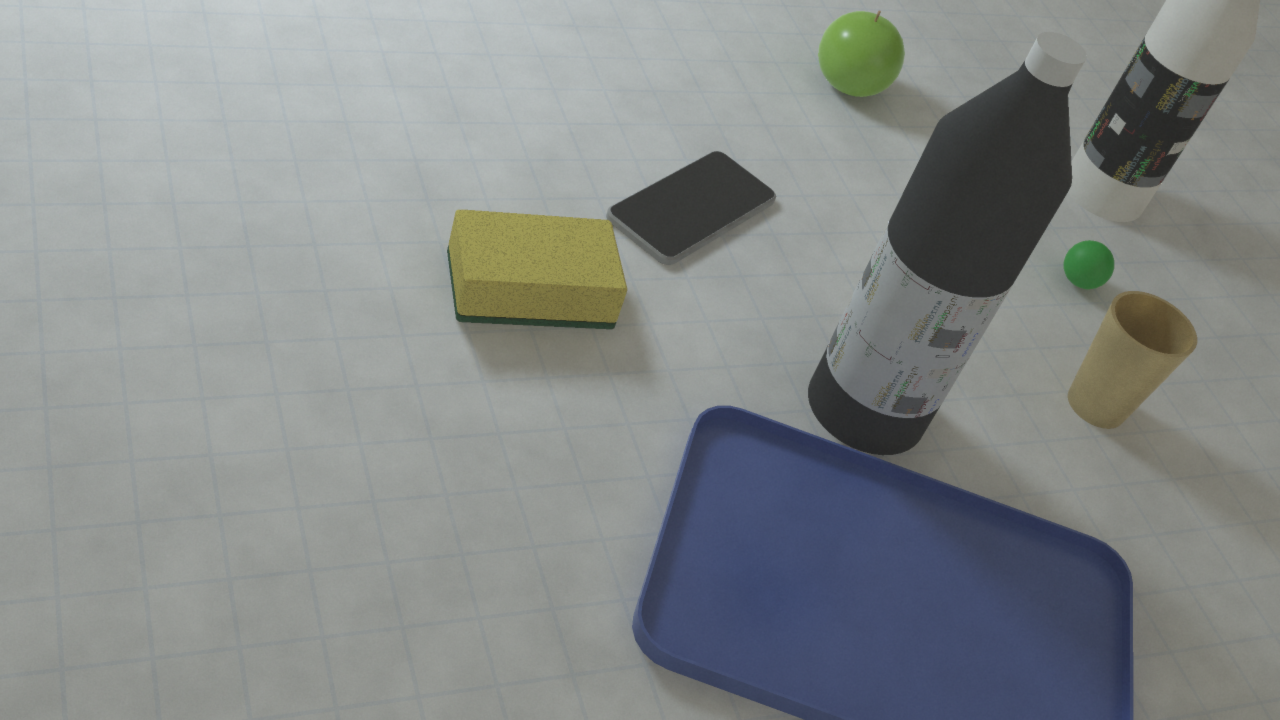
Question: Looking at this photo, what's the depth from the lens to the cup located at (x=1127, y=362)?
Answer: It's about 104.4 cm away.

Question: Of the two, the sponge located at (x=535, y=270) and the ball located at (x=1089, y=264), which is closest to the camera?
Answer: The sponge sits closer.

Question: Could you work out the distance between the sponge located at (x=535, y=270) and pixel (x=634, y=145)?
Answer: Around 23.0 cm, point to point.

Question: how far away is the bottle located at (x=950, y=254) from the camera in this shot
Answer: 89.2 cm from the camera.

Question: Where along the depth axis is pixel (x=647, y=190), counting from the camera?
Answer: It's roughly 114.2 cm from the lens.

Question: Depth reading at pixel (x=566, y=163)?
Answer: 115.3 cm, roughly.

